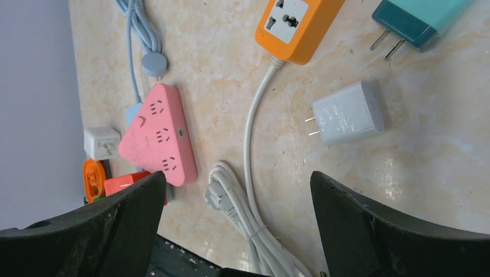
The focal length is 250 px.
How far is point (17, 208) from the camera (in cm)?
66.4
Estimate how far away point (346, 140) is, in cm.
19.6
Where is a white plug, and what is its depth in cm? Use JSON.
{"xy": [346, 111], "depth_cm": 18.9}
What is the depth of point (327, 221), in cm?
11.9
